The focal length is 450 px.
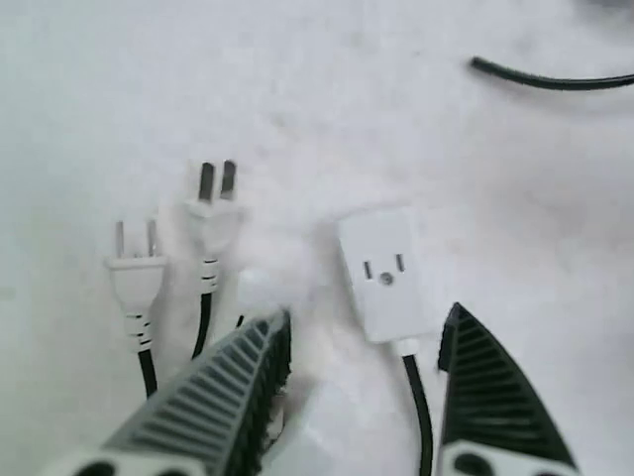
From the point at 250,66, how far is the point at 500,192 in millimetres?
110

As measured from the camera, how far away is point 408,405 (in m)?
0.192

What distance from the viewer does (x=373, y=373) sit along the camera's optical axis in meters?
0.192

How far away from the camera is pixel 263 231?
0.620 feet

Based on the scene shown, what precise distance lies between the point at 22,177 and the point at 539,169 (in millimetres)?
218

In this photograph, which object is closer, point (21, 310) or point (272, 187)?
point (272, 187)

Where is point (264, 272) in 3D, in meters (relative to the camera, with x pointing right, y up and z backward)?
(-0.023, -0.014, -0.192)

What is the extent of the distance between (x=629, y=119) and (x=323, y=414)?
0.520 feet

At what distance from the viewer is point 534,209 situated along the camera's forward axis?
0.172m

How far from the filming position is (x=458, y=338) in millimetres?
109

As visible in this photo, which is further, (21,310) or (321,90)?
(21,310)

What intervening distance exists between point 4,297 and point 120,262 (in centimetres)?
6.9

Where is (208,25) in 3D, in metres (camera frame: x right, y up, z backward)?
(-0.043, 0.084, -0.177)

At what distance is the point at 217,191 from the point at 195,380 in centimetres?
10.5

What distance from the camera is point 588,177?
16.8 centimetres

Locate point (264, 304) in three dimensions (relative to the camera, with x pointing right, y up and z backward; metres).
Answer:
(-0.023, -0.029, -0.194)

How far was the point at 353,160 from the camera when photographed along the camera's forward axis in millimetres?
179

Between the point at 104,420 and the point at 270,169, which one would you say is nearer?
the point at 270,169

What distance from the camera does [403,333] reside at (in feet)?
0.610

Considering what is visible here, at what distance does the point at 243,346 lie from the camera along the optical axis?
10.8cm

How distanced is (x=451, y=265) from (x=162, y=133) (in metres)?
0.131
